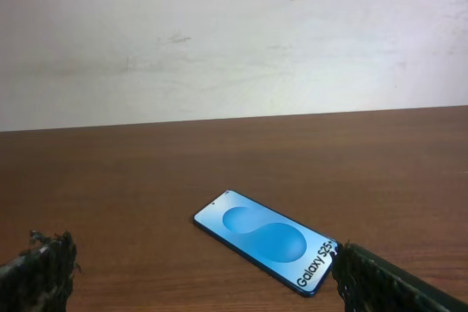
How big is the phone along its longest side in mm?
Answer:
~158 millimetres.
